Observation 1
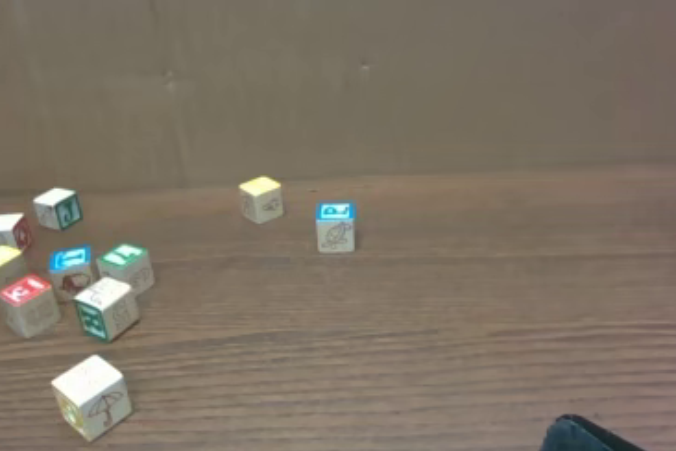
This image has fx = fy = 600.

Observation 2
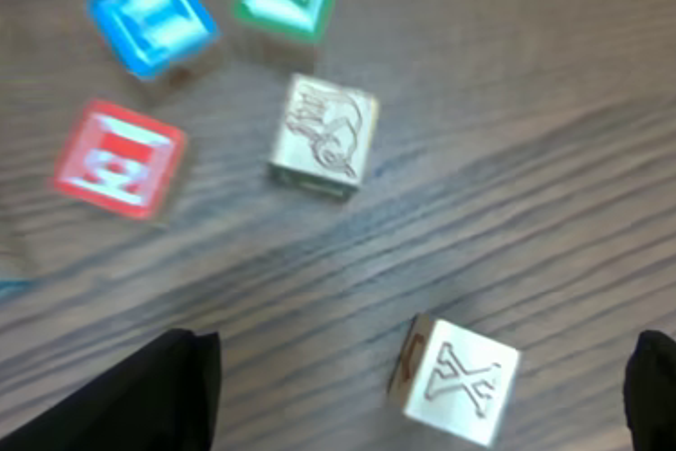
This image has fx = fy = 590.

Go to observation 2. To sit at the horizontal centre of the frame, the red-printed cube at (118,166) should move right.
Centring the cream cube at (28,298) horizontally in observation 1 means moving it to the right.
